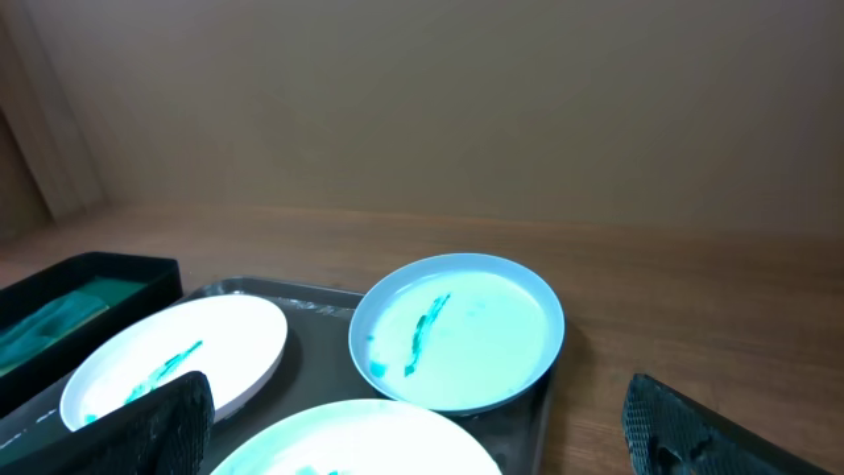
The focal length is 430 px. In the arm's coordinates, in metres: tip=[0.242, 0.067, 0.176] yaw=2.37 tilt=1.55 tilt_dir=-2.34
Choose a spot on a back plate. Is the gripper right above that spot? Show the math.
Back plate: pixel (456, 329)
Going straight down, the gripper lands: below the picture
Gap right in the picture ≈ 0.018 m
Gap up in the picture ≈ 0.241 m
Picture right, in the arm's axes = (cos(yaw), sin(yaw)) = (cos(2.37), sin(2.37)) = (-0.717, 0.697)
Picture up, in the arm's axes = (-sin(yaw), cos(yaw)) = (-0.697, -0.717)
Move = gap right × picture right + gap up × picture up = 0.018 × (-0.717, 0.697) + 0.241 × (-0.697, -0.717) = (-0.181, -0.160) m
New position = tip + move = (0.242, 0.067) + (-0.181, -0.160) = (0.061, -0.093) m
Distance to move = √((-0.181)² + (-0.160)²) = 0.242 m
Lined up (within 0.02 m)? 0.242 ≥ 0.02, so no
